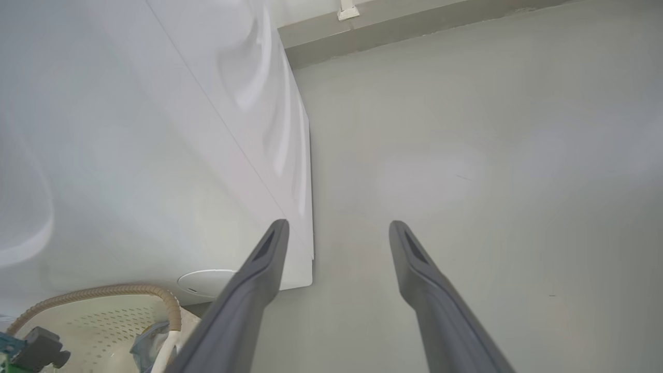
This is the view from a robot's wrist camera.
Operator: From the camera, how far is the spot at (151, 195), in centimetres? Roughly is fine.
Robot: about 20 cm
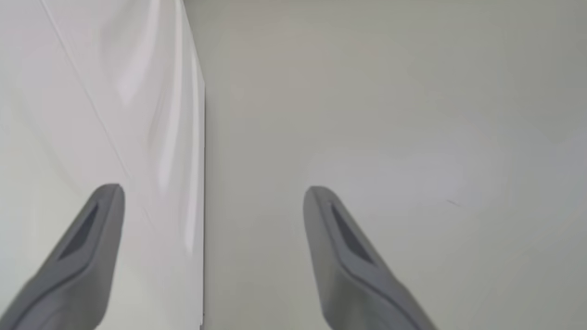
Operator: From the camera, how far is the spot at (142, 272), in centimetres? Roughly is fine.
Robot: about 28 cm
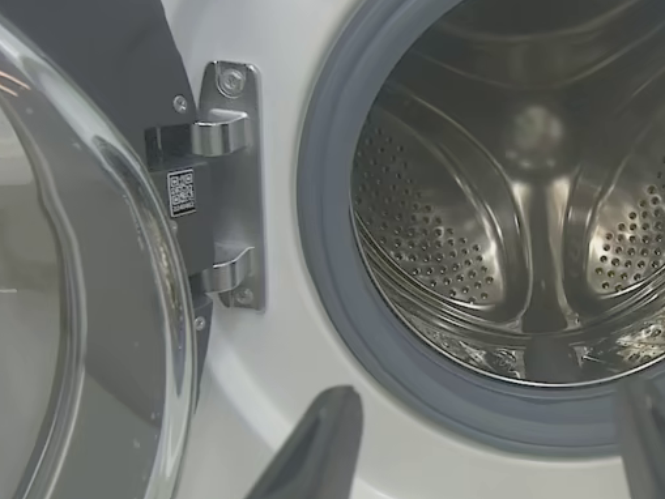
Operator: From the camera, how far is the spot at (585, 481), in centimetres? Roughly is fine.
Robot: about 41 cm
